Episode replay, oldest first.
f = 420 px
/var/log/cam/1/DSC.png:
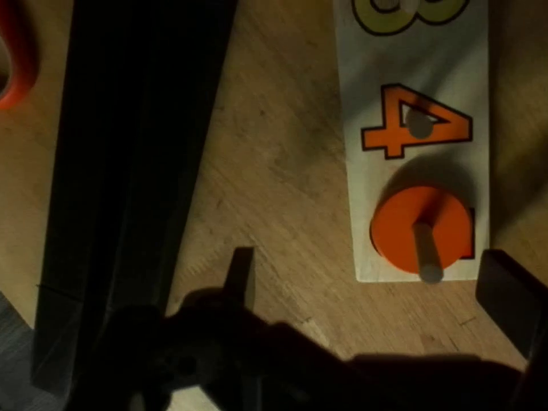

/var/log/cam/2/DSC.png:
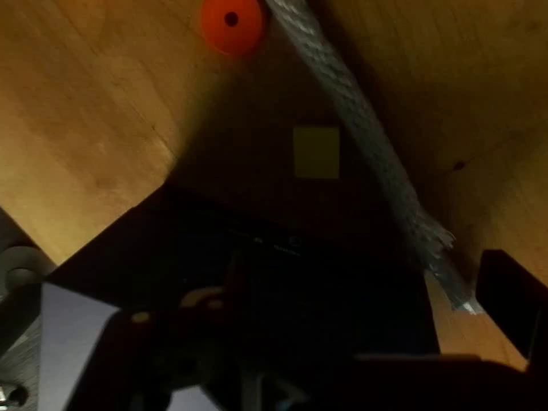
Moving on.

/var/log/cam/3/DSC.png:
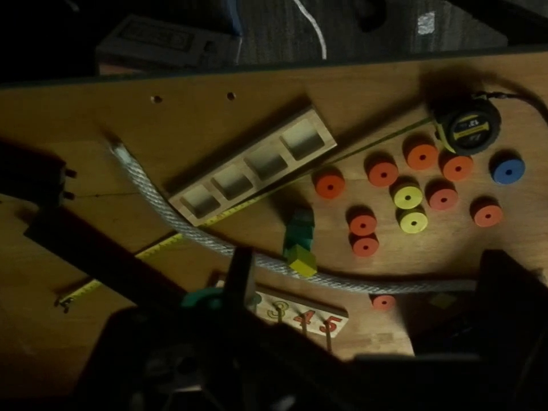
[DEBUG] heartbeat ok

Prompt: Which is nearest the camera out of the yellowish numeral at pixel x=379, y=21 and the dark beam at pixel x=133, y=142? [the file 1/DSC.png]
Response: yellowish numeral

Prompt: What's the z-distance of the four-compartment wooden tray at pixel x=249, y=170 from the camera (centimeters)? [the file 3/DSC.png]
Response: 50.1

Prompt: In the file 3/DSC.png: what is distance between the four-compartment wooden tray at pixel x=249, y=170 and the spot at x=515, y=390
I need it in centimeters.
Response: 43.9

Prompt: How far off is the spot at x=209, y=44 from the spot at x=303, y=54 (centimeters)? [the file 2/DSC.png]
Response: 5.2

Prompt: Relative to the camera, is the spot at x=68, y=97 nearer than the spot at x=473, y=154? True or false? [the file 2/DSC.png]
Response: False.

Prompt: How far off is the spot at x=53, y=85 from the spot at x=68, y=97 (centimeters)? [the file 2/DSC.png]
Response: 1.2

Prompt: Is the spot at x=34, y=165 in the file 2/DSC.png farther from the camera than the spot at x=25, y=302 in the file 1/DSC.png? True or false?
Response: True.

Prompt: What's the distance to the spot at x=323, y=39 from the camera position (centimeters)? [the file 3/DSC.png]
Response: 132.1

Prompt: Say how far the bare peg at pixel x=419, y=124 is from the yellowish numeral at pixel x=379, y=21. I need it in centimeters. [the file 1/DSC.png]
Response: 4.2

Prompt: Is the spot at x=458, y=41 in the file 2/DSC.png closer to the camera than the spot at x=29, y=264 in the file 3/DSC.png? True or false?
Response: True.

